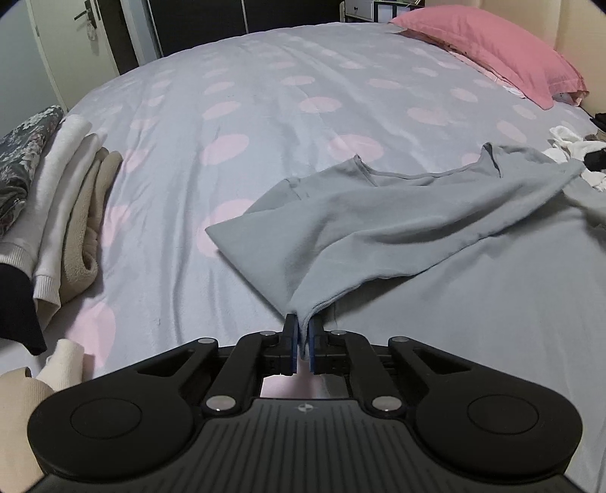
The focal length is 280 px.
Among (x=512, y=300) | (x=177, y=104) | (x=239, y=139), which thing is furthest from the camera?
(x=177, y=104)

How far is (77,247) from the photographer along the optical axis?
0.211 m

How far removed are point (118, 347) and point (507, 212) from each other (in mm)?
392

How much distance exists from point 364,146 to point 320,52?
0.545 m

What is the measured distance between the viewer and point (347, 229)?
0.221 metres

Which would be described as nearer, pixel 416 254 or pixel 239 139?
pixel 416 254

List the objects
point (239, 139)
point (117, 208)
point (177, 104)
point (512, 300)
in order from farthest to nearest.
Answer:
point (177, 104) → point (239, 139) → point (117, 208) → point (512, 300)

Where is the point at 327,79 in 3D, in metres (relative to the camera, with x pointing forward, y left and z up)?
(0.510, -0.046, 0.362)

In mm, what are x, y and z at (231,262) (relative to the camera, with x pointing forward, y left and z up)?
(225, 60, -9)

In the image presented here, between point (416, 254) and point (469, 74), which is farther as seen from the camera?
point (469, 74)

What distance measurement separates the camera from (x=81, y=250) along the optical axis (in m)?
0.214

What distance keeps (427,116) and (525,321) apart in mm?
358

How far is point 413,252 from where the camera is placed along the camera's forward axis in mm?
217

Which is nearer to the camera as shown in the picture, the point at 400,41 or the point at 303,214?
the point at 303,214

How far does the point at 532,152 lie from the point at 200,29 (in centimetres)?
236.9

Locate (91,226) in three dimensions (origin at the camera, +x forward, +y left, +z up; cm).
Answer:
(26.3, 25.4, 3.0)

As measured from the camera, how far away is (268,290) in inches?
7.91

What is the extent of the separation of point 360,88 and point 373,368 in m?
0.532

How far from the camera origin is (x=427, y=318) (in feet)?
0.632

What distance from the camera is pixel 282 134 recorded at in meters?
0.366

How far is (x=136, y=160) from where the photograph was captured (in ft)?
1.222

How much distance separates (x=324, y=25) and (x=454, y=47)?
2.221 feet

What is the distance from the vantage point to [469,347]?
176mm
